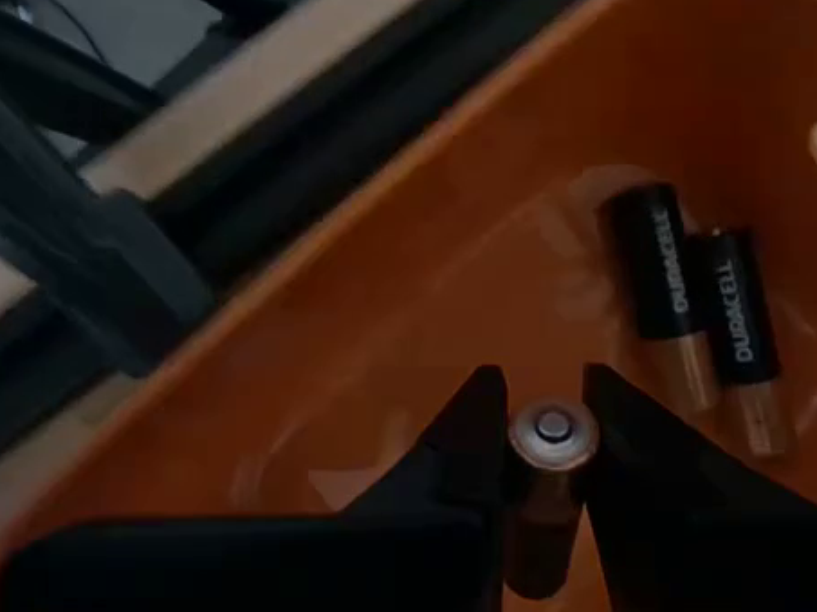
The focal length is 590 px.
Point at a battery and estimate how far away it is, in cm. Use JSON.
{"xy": [644, 213], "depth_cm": 12.4}
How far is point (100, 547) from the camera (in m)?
0.04
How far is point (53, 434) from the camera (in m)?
0.13
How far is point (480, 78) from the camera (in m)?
0.12
